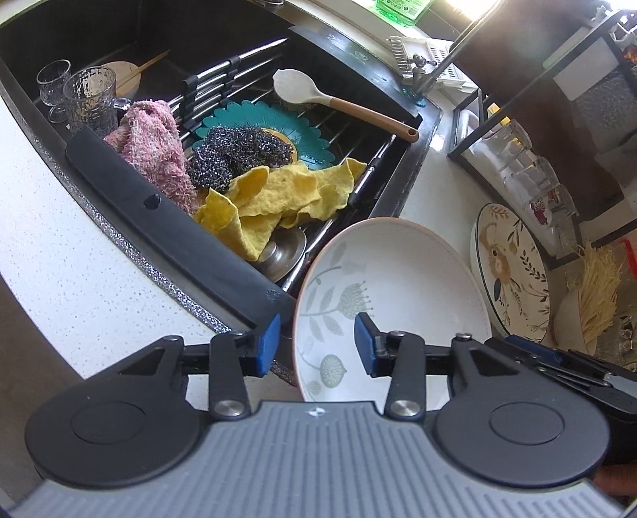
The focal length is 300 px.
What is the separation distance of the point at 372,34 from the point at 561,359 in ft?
1.839

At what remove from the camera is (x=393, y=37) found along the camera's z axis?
39.6cm

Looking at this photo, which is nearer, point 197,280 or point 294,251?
point 197,280

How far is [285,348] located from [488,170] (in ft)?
1.362

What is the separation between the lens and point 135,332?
5.97 inches

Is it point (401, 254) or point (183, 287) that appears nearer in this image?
point (183, 287)

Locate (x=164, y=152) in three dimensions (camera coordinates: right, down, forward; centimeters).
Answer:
(-13.9, -8.8, 23.3)

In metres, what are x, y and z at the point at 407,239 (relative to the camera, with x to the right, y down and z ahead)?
(0.071, -0.009, 0.233)

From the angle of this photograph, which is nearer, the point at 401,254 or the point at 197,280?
the point at 197,280

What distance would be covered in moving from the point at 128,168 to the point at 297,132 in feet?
0.803

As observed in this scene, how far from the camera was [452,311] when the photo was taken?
24.3 centimetres

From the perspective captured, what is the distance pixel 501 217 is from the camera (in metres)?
0.343

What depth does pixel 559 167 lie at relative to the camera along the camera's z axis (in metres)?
0.373

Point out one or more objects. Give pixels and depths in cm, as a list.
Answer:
- black sink (119, 31): 40.8 cm

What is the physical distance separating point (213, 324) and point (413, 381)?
139 millimetres

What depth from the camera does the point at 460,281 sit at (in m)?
0.242

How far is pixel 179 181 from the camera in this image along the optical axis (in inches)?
9.60

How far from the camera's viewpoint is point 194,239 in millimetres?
189
